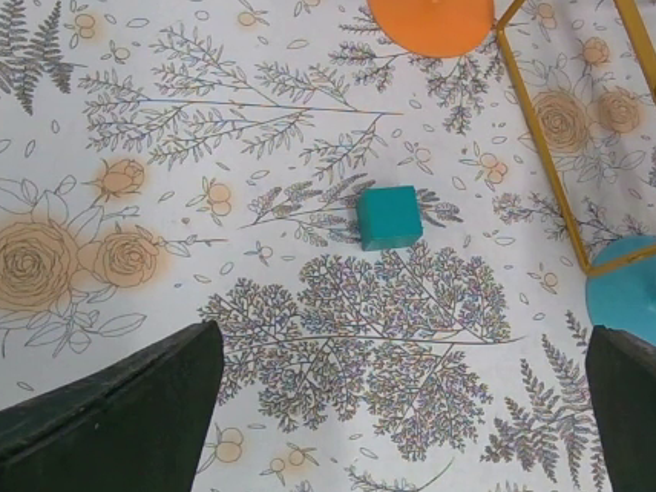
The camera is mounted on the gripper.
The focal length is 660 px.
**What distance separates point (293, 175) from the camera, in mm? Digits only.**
336

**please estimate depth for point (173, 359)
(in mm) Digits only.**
129

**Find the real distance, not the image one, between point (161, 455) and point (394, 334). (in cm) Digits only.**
20.9

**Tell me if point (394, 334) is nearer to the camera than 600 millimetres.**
Yes

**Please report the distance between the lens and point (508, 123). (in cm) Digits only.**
35.9

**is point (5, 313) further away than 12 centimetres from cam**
Yes

